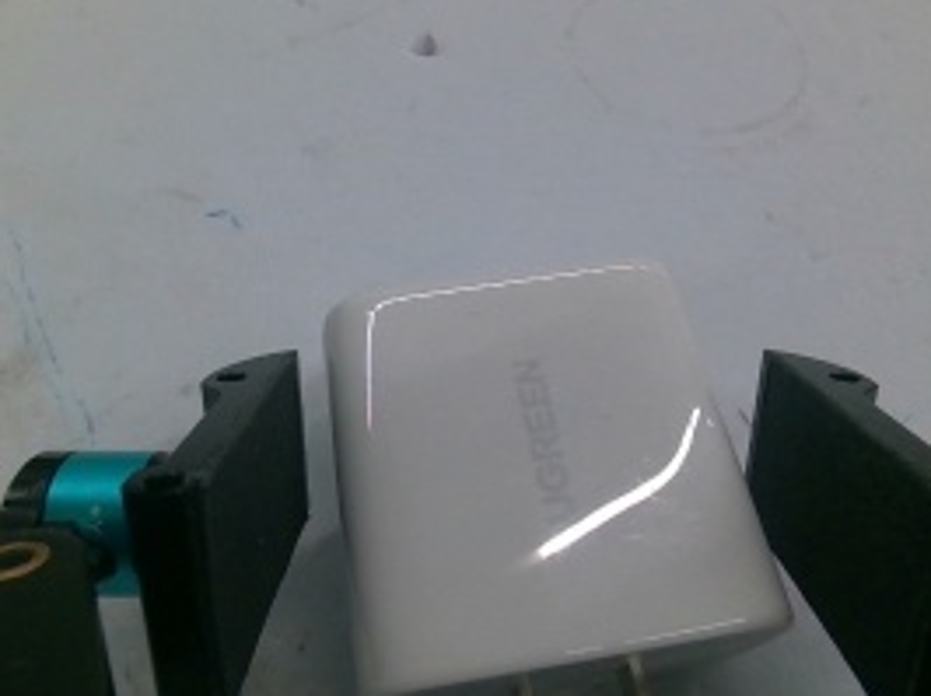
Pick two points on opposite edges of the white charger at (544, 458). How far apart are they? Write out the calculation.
Physical size ≈ 4.2 cm
Endpoints: (517, 281), (577, 668)
Apparent size = √((577 - 517)² + (668 - 281)²) = 392 px
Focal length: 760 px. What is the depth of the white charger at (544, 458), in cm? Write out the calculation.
Depth = focal length × physical size / apparent size = 760 × 4.2 / 392 = 8.1 cm
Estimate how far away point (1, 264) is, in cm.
13.0
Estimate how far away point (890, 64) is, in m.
0.158
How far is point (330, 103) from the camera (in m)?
0.149
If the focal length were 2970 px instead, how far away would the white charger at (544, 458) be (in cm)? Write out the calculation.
Depth = focal length × physical size / apparent size = 2970 × 4.2 / 392 = 31.8 cm
